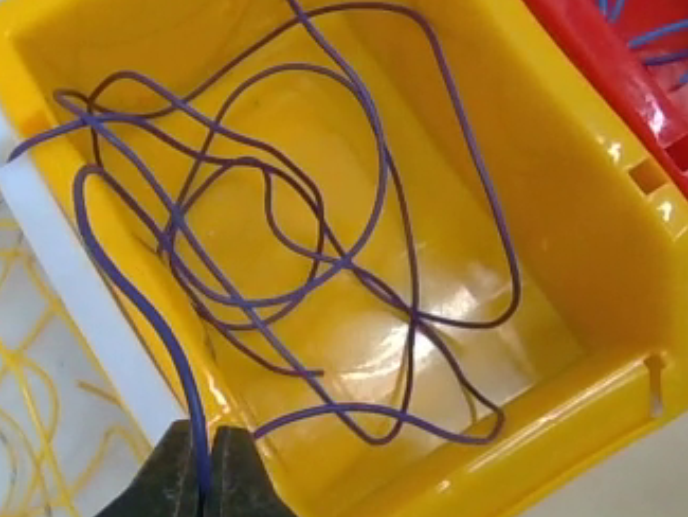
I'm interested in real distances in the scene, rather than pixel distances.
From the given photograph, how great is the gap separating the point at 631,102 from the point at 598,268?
0.149ft

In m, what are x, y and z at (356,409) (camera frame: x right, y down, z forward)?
(0.004, 0.047, 0.254)

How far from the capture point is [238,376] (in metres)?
0.26

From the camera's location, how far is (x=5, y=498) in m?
0.24

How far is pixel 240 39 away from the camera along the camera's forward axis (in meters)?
0.26

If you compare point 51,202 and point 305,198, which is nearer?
point 51,202

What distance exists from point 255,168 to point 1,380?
107mm

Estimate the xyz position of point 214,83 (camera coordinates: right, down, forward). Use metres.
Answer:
(-0.043, -0.057, 0.278)

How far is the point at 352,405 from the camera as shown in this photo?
255mm

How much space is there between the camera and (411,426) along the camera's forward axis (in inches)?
10.08

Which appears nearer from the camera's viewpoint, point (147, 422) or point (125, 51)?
point (147, 422)

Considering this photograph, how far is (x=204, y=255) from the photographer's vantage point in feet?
0.84

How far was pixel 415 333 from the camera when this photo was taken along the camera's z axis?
0.863ft

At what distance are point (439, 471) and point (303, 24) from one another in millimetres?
149

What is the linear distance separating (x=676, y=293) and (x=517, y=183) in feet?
0.18

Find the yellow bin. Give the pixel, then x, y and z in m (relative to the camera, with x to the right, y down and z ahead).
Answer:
(578, 232), at (0.061, -0.006, 0.227)

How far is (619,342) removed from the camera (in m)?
0.23

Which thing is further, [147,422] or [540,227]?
[540,227]
